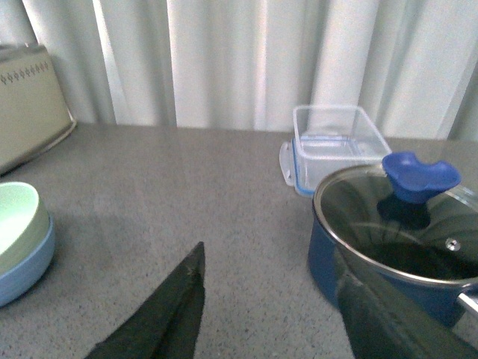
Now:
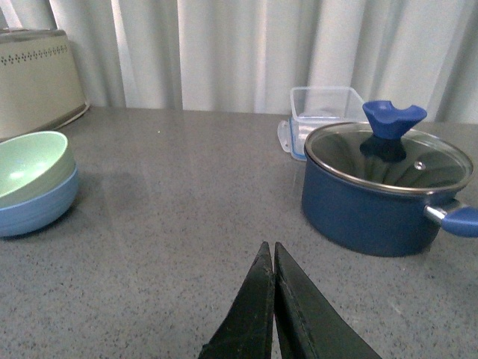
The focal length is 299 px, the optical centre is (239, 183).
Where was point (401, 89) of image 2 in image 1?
[413, 104]
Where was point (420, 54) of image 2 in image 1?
[436, 67]
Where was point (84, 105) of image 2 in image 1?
[70, 123]
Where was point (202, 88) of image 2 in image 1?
[197, 104]
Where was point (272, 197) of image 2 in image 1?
[275, 249]
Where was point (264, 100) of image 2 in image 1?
[264, 115]
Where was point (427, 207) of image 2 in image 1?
[461, 295]
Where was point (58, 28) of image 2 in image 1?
[38, 42]
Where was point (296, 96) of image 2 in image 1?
[300, 115]
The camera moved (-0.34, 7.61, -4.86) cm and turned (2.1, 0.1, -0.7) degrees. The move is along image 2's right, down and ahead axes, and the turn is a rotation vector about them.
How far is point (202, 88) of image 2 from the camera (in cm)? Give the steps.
Match in image 1: (197, 104)
Lens distortion: small
Without the rotation = (197, 104) rotated by (-2.1, -0.1, 0.7) degrees = (198, 115)
Parallax in y = 115 - 88 = 27 px
Pixels from centre = 115 - 183 = -68 px
Depth = (focal length * move down - pixels from centre * move ahead) / parallax = (299 * 7.61 - (-68) * (-4.86)) / 27 = (2275.39 - 330.48) / 27 = 1944.91 / 27 = 72.0 cm
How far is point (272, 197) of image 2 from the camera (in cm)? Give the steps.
Match in image 1: (275, 249)
Lens distortion: small
Without the rotation = (275, 249) rotated by (-2.1, -0.1, 0.7) degrees = (274, 261)
Parallax in y = 261 - 197 = 64 px
Pixels from centre = 261 - 183 = 78 px
Depth = (focal length * move down - pixels from centre * move ahead) / parallax = (299 * 7.61 - 78 * (-4.86)) / 64 = (2275.39 - (-379.08)) / 64 = 2654.47 / 64 = 41.5 cm
